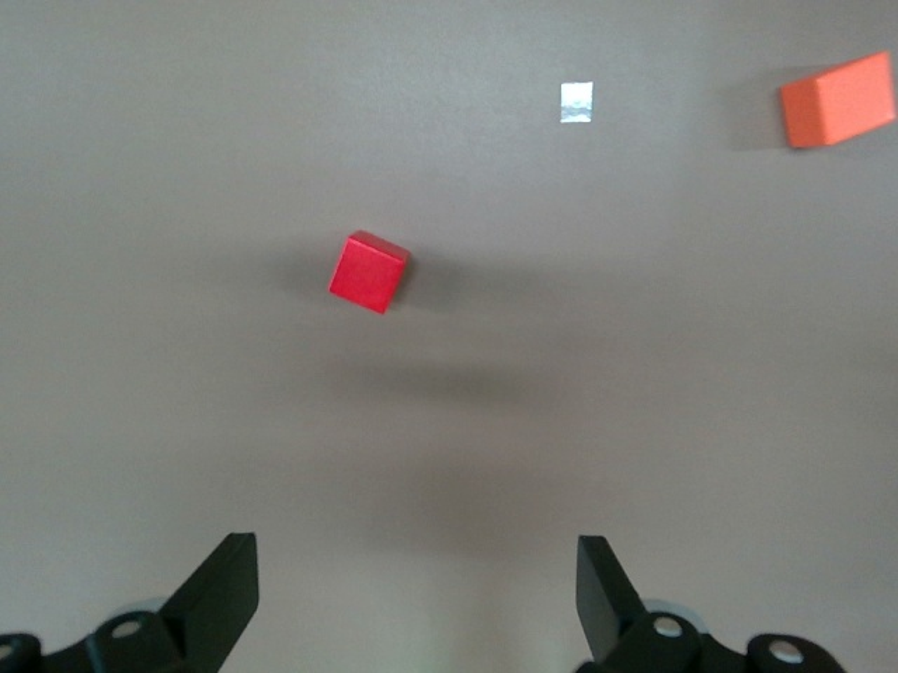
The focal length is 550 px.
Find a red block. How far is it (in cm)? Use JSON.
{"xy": [369, 269], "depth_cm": 42.4}
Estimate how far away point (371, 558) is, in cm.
56.6
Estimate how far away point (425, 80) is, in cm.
42.5
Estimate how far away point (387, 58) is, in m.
0.42
